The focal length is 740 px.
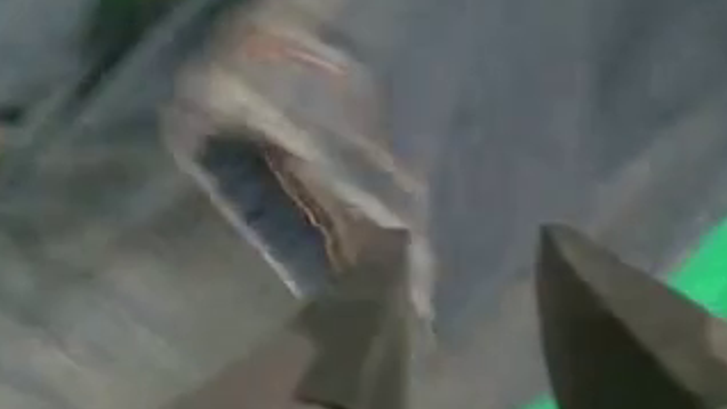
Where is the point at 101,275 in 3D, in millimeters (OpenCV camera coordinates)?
(-96, 26, 278)

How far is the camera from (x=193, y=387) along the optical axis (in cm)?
29.5

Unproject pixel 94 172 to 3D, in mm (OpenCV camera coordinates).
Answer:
(-95, -12, 266)

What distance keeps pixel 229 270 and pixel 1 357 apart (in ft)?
0.285

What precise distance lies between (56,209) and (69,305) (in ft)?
0.120

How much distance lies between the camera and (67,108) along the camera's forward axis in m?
0.257

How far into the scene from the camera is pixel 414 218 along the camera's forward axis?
0.247 meters

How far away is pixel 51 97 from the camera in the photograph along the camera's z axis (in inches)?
10.06

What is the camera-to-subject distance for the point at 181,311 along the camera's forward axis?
0.943 ft

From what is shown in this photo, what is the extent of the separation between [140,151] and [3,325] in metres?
0.081

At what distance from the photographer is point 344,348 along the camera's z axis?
0.070 m

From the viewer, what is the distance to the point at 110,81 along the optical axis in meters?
0.256

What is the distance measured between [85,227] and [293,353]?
0.224m

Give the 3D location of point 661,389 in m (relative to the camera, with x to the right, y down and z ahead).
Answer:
(0.026, 0.016, 0.065)

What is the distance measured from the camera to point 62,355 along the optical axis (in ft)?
0.925

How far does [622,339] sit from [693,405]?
13 millimetres

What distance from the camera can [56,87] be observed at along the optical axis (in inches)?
10.04
